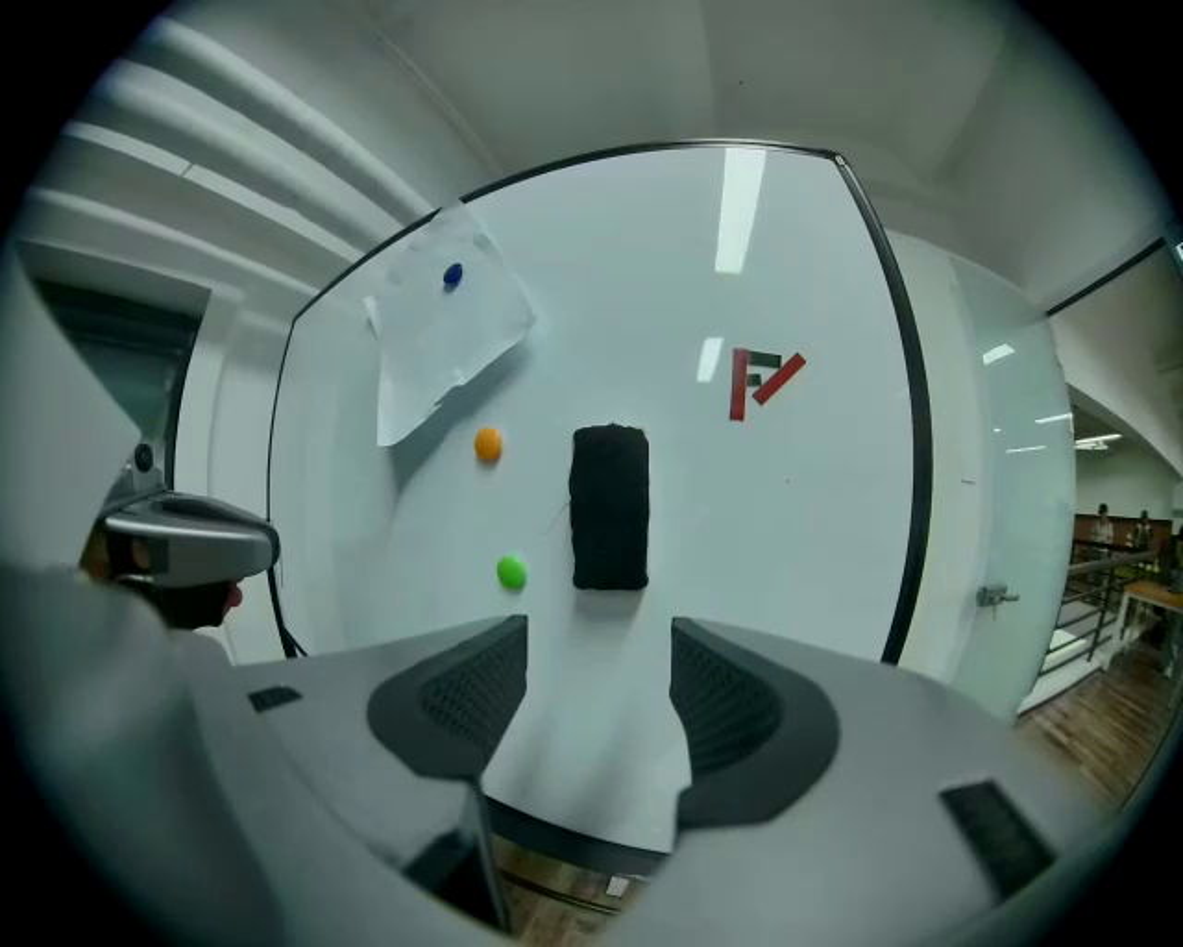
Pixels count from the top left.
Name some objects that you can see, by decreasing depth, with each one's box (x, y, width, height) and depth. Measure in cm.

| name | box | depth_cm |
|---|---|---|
| white paper sheet | [364, 203, 172, 243] | 27.8 |
| orange round magnet | [473, 427, 30, 35] | 24.2 |
| green round magnet | [497, 555, 30, 35] | 23.4 |
| red magnetic strip | [730, 348, 19, 74] | 19.1 |
| black magnetic strip | [749, 350, 33, 18] | 18.7 |
| black whiteboard eraser | [569, 424, 80, 166] | 18.6 |
| red magnetic strip | [754, 353, 52, 52] | 17.8 |

